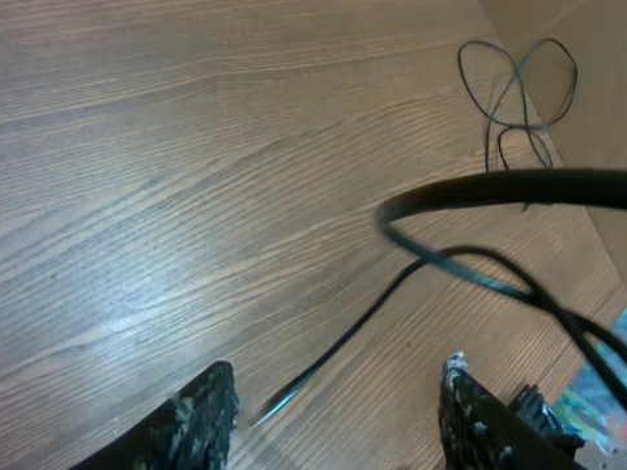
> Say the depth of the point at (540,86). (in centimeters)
around 84.1 cm
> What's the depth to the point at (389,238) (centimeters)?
around 57.8 cm
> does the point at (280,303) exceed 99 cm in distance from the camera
no
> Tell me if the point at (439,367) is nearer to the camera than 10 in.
no
